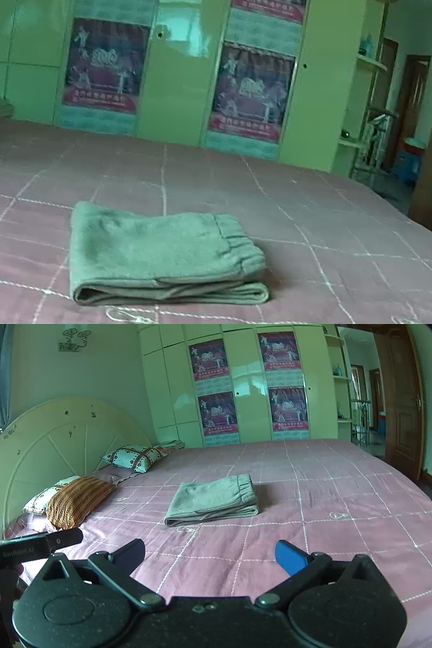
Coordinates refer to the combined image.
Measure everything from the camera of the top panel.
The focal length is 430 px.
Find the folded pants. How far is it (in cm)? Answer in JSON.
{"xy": [167, 255], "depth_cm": 59.8}
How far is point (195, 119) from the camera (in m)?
2.168
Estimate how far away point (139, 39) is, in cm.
201.4
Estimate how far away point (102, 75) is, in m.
2.077
